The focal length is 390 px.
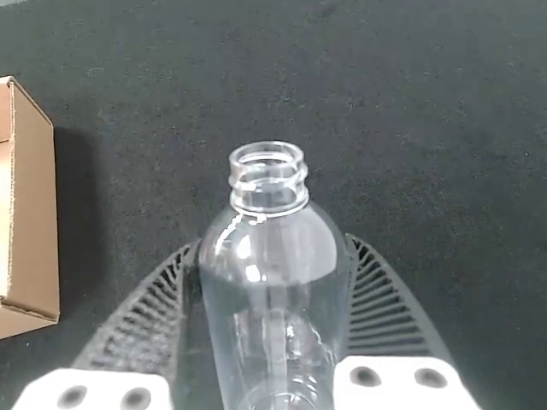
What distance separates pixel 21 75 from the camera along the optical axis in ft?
1.091

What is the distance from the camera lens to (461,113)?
0.887ft

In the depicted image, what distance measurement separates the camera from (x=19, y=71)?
13.19 inches

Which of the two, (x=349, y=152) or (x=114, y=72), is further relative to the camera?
(x=114, y=72)

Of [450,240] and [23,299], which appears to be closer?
[23,299]

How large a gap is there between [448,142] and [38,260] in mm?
264

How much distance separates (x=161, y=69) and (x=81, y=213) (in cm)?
13.3

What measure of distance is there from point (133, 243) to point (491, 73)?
27.8 cm

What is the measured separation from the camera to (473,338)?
0.207 meters

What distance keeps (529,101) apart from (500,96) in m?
0.019

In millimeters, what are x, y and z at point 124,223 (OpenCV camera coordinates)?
(-97, 15, 258)

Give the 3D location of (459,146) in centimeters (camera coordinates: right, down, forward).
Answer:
(12.6, -3.6, 25.9)

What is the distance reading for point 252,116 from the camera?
0.942ft

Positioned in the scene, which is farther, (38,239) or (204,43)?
(204,43)

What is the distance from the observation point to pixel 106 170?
0.278 metres

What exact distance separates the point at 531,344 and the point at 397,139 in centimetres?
14.2

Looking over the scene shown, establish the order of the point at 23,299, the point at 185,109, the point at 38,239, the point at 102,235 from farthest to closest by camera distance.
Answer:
the point at 185,109 → the point at 102,235 → the point at 38,239 → the point at 23,299

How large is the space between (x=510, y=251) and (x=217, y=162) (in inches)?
7.51

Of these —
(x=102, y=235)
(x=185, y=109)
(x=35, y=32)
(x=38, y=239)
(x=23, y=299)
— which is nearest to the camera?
(x=23, y=299)

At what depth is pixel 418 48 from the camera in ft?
0.987

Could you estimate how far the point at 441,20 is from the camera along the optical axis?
311mm

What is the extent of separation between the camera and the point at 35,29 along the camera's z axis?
35.8 cm

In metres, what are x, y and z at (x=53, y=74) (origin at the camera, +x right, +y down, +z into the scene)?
(-0.183, -0.106, 0.328)
